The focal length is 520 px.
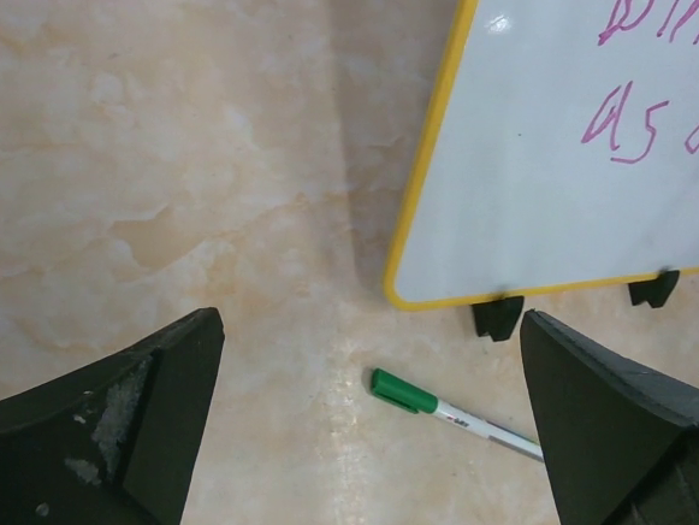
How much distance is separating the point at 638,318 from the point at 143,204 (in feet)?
1.16

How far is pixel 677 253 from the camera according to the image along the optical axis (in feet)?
1.17

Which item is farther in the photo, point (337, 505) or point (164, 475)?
point (337, 505)

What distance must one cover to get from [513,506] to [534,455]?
33 millimetres

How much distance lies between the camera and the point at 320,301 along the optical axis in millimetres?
288

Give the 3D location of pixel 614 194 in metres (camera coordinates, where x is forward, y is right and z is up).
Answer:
(0.292, 0.152, 0.039)

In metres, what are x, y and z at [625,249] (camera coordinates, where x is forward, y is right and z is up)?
(0.329, 0.179, 0.008)

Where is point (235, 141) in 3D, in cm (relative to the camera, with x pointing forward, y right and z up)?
(28.3, -6.2, 6.6)

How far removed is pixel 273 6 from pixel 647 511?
310 millimetres

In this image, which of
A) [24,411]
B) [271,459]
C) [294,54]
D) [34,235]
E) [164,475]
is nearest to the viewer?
[24,411]

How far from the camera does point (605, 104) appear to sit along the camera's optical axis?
0.25 metres

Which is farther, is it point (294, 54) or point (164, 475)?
point (294, 54)

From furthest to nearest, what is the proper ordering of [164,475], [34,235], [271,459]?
[271,459], [34,235], [164,475]

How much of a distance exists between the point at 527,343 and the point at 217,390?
0.17 m

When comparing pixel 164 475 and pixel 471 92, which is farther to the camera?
pixel 471 92

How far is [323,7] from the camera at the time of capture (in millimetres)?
321

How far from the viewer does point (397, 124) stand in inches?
12.93

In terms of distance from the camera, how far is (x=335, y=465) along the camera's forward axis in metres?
0.28

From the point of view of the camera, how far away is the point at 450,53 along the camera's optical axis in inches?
7.93

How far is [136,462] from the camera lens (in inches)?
3.89

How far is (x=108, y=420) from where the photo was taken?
0.09 metres

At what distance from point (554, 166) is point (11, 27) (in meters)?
0.27

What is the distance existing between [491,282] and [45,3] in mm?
273
